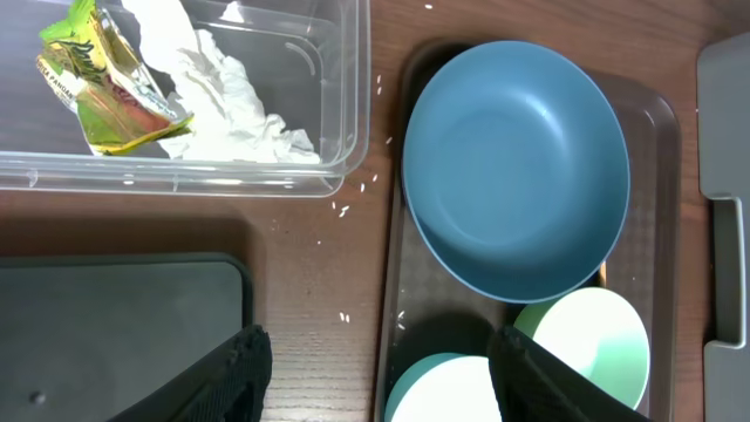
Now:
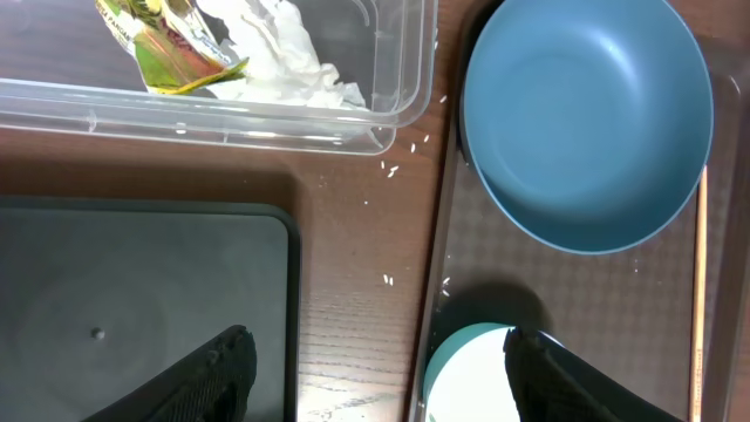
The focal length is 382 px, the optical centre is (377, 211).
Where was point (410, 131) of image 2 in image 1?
[359, 173]
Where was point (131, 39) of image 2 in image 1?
[74, 97]
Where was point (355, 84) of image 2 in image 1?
[303, 131]
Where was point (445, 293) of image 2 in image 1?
[401, 327]
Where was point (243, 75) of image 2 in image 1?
[188, 130]
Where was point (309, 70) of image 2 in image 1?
[255, 122]
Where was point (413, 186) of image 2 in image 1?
[364, 225]
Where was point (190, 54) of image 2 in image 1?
[135, 109]
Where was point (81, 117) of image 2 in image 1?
[20, 173]
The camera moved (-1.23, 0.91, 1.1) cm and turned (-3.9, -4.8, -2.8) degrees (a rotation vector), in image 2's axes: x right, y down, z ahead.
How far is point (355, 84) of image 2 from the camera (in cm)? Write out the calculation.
Same point in image 1: (303, 131)
Lens distortion: small
With the camera's turn undone = (303, 131) rotated by (3.9, 4.8, 2.8) degrees = (339, 102)
Parallax in y = 102 − 84 = 18 px
Pixels from centre = 102 − 211 = -109 px
Depth = (focal length × move down − pixels from centre × move ahead) ÷ parallax = (382 × 0.91 − (-109) × 1.1) ÷ 18 = (347.62 − (-119.9)) ÷ 18 = 467.52 ÷ 18 = 26.0 cm
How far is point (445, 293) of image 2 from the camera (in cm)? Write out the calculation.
Same point in image 1: (401, 327)
Lens distortion: small
With the camera's turn undone = (401, 327) rotated by (3.9, 4.8, 2.8) degrees = (428, 302)
Parallax in x = 428 − 445 = -17 px
Pixels from centre = 428 − 377 = 51 px
Depth = (focal length × move right − pixels from centre × move ahead) ÷ parallax = (382 × (-1.23) − 51 × 1.1) ÷ (-17) = (-469.86 − 56.1) ÷ (-17) = -525.96 ÷ (-17) = 30.9 cm
